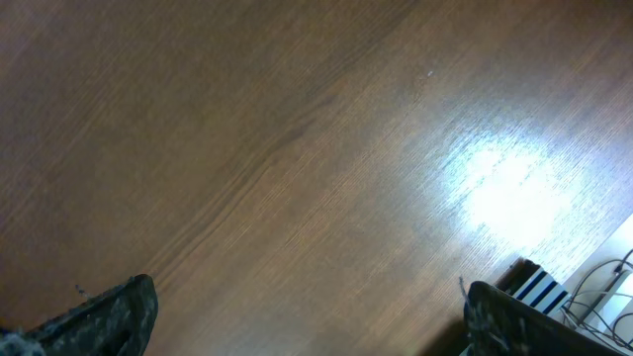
Need depth of the spot at (269, 267) from the camera. Answer in centimeters. Just the number.
38.4
Report the depth value at the spot at (503, 34). Answer in centimeters. Just the number.
37.1
Say the depth of the spot at (345, 40). Answer in centimeters. Just the number.
35.9
Please determine how far apart the spot at (269, 267) and the spot at (386, 204) are. Answer in centimeters. Just the number.
15.9
How far back from the lens is the spot at (84, 97)? Answer in centimeters. Just the number.
34.6
Would you say the spot at (465, 131) sits under 20 cm away from the camera? Reply YES or NO.
NO.
